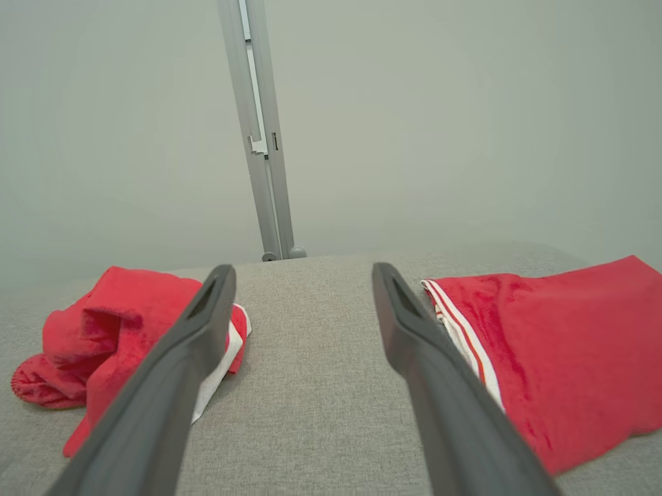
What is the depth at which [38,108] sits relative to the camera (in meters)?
0.608

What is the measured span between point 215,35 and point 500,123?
574mm

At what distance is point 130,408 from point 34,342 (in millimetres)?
404

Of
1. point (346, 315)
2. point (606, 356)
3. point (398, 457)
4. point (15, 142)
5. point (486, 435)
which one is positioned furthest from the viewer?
point (15, 142)

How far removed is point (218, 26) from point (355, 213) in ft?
1.480

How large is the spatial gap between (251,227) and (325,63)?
0.367 metres

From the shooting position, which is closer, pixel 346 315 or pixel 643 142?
pixel 346 315

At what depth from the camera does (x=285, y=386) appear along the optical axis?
274mm

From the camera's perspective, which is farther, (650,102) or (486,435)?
(650,102)

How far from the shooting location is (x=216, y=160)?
688mm

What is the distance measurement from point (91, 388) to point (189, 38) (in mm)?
623

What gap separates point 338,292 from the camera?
392mm

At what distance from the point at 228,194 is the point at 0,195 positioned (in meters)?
0.528

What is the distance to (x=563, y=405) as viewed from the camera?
0.235 metres

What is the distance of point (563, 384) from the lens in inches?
9.72

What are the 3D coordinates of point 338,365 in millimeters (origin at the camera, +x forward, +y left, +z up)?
(292, -6, -100)

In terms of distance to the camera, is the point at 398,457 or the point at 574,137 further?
the point at 574,137

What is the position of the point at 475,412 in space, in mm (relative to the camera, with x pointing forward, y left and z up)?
(66, -26, -30)

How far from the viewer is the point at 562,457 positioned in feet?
0.695

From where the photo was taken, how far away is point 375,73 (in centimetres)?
65.0

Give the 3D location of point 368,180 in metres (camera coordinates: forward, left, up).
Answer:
(0.739, -0.079, 0.143)

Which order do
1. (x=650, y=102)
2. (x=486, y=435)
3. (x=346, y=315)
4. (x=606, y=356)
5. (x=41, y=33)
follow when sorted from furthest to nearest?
1. (x=650, y=102)
2. (x=41, y=33)
3. (x=346, y=315)
4. (x=606, y=356)
5. (x=486, y=435)

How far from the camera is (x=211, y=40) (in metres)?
0.595
